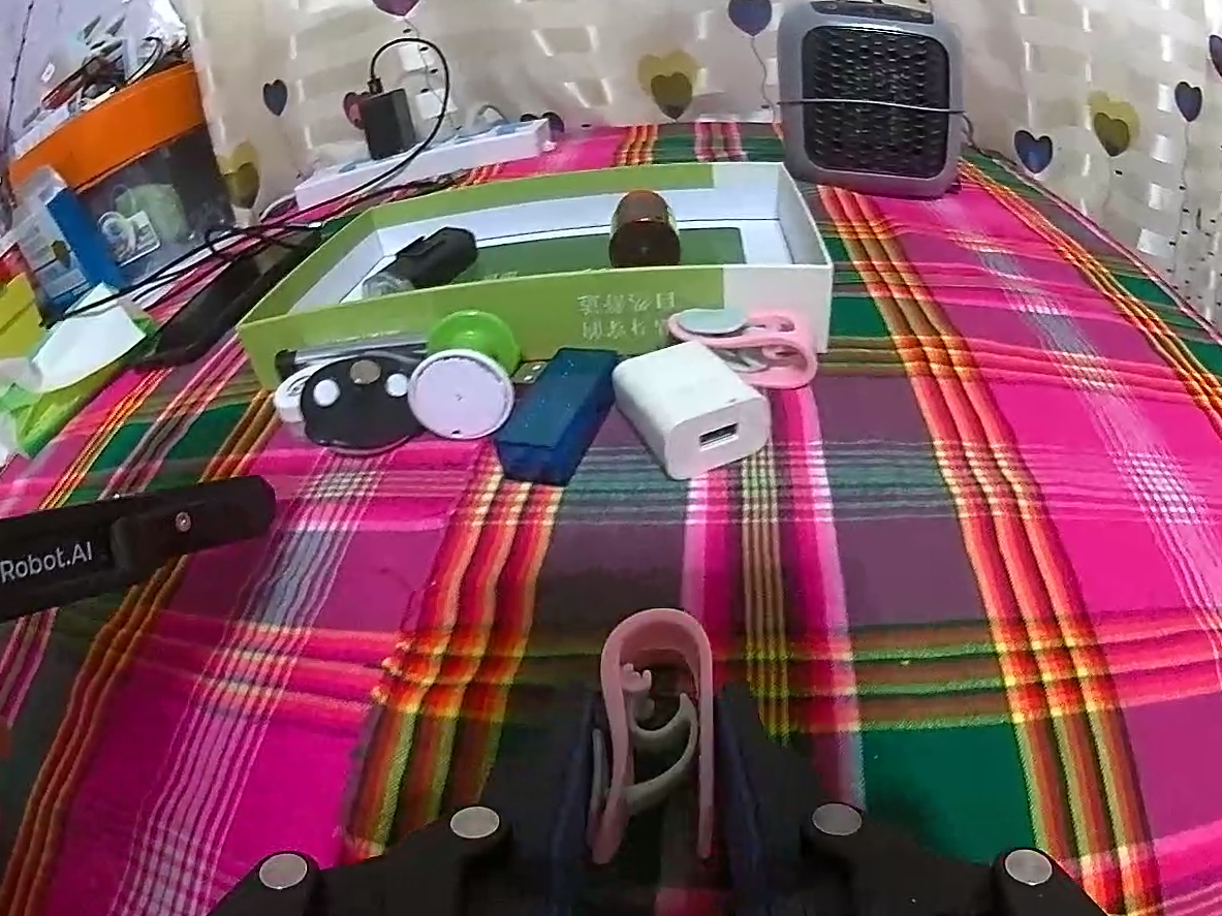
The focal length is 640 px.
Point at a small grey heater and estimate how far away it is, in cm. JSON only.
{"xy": [871, 77], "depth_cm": 28.9}
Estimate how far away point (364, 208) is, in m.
0.45
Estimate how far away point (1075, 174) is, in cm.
50.3
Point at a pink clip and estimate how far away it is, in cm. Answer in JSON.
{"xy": [653, 637], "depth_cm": 12.3}
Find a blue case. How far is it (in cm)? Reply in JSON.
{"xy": [544, 441], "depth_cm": 17.4}
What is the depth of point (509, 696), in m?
0.14
